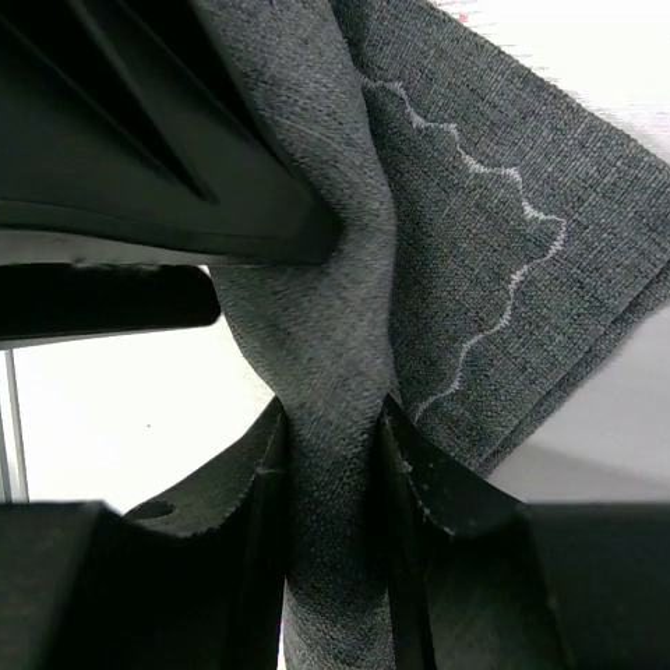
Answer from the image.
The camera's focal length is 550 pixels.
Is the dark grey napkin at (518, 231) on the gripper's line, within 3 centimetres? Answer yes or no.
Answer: No.
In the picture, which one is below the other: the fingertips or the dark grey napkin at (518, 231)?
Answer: The fingertips.
